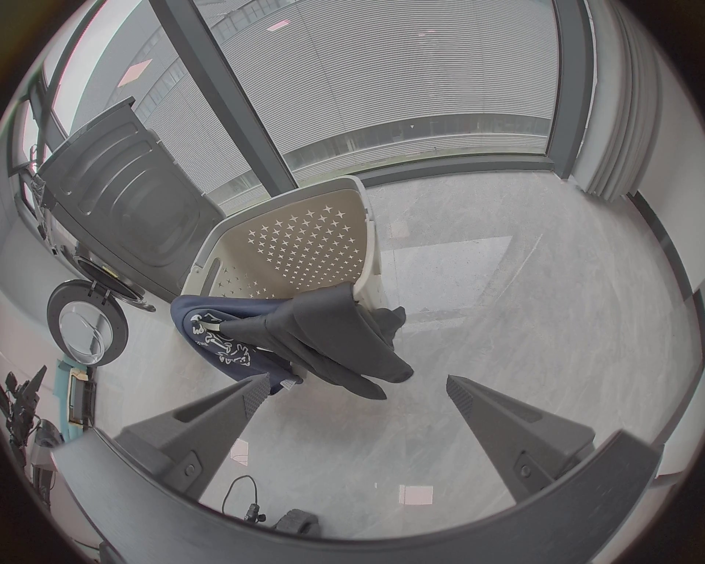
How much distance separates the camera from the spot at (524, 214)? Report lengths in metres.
0.575 metres

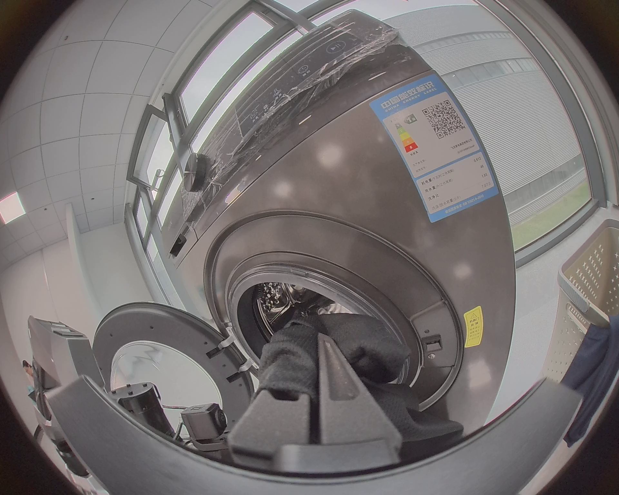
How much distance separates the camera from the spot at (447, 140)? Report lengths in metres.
0.091 metres

